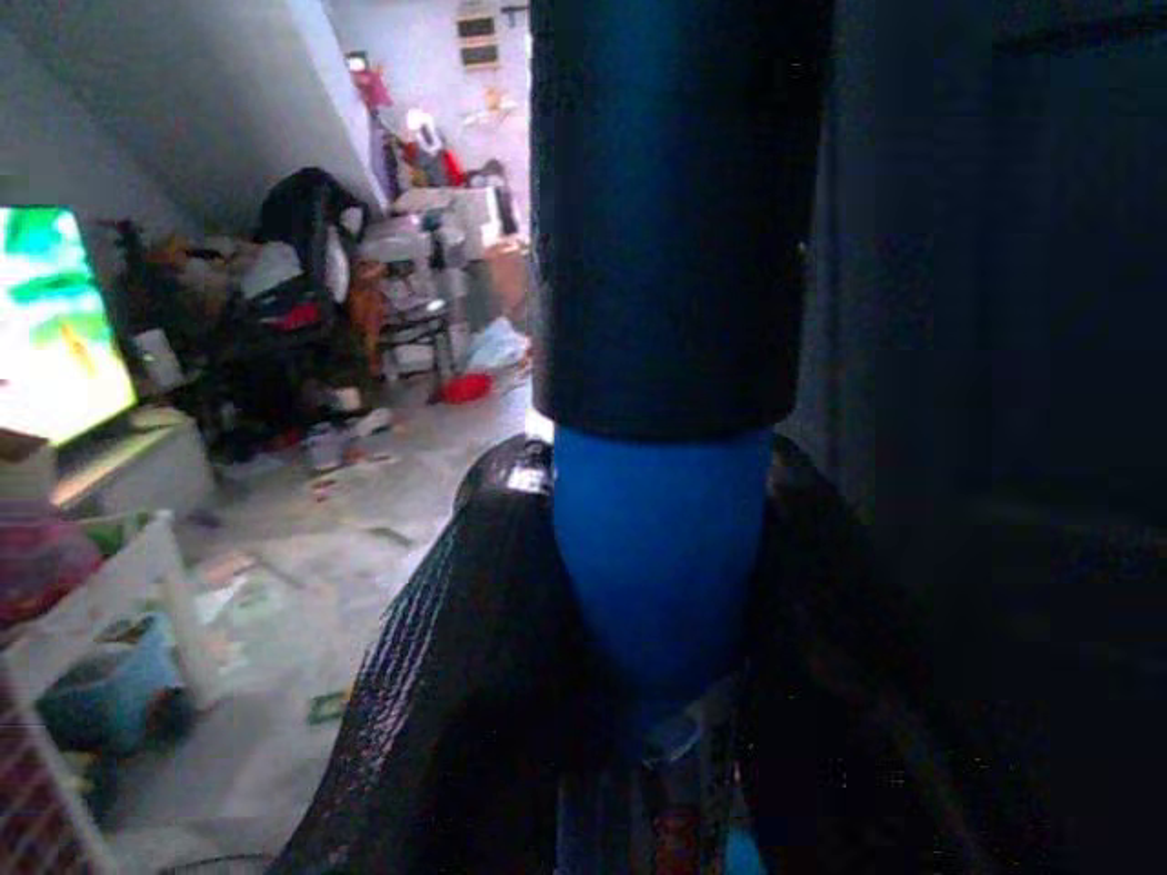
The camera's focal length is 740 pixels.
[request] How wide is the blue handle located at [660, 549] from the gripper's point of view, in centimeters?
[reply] 1.6
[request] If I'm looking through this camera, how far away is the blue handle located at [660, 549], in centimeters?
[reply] 6.3
